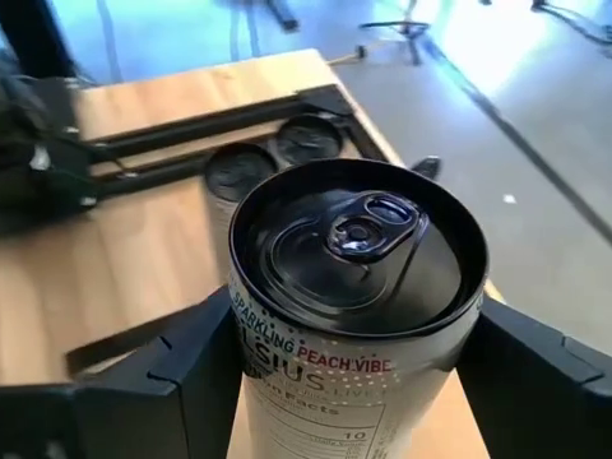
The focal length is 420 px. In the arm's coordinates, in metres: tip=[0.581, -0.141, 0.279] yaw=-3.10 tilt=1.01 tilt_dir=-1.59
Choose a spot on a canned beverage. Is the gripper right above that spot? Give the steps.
Canned beverage: at (348, 306)
Where the gripper would land: (358, 299)
Error right in the image ≈ -0.008 m
Error up in the image ≈ -0.018 m
Image right, in the arm's axes = (cos(yaw), sin(yaw)) = (cos(-3.10), sin(-3.10)) = (-0.999, -0.042)
Image up, in the arm's axes = (-sin(yaw), cos(yaw)) = (0.042, -0.999)
Move = error right · image right + error up · image up = -0.008 · (-0.999, -0.042) + (-0.018) · (0.042, -0.999) = (0.007, 0.018) m
New position = tip + move = (0.581, -0.141) + (0.007, 0.018) = (0.588, -0.123) m
Length of the move = √(0.007² + 0.018²) = 0.019 m
Lined up (within 0.02 m)? 0.019 < 0.02, so yes
